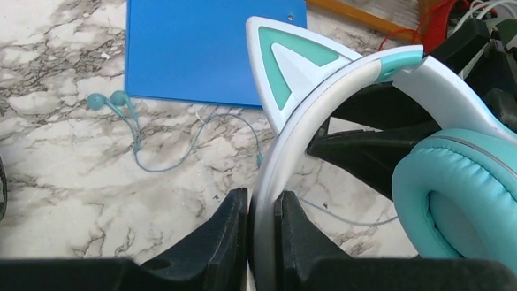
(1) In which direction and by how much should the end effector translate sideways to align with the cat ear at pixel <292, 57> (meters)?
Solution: Right: 0.012 m
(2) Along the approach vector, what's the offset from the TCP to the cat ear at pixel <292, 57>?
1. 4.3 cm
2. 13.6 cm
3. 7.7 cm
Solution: 1. 4.3 cm
